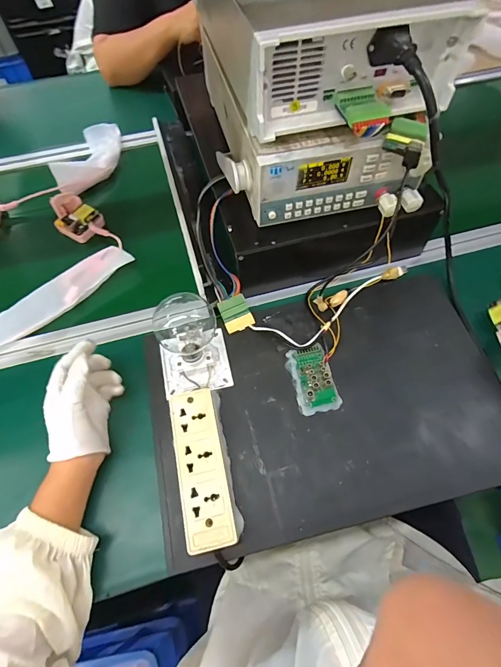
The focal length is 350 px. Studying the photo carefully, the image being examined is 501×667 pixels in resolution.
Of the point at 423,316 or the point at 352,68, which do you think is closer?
the point at 352,68

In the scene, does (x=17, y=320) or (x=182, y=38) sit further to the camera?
(x=182, y=38)

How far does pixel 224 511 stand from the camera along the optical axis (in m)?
0.368

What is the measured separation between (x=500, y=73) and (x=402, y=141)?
2.976 ft

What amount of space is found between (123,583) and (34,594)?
0.283ft

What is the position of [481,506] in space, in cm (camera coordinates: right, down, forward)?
(66.8, 50.2, 102.1)

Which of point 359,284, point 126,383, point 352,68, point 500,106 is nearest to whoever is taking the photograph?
point 352,68

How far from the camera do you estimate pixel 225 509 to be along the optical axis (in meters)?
0.370

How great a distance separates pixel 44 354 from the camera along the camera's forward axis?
1.605 feet

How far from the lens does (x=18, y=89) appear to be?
94.0cm

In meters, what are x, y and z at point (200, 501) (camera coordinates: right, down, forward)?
(-0.054, 0.179, 0.375)

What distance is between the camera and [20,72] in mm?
2120

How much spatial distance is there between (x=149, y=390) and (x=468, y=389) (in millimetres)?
413

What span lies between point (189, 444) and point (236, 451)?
0.191 ft

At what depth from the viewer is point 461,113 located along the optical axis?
4.382 feet

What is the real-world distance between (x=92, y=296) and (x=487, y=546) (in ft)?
4.012

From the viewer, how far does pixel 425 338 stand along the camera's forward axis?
49.1 centimetres

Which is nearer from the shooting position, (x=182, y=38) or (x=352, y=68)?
(x=352, y=68)

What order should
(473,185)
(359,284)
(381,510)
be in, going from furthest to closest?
(473,185) → (359,284) → (381,510)

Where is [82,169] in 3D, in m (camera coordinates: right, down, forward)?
(-0.308, -0.302, 0.647)

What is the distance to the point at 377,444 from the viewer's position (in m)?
0.428

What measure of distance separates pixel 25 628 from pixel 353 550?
399 mm

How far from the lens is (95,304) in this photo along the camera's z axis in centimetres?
55.8
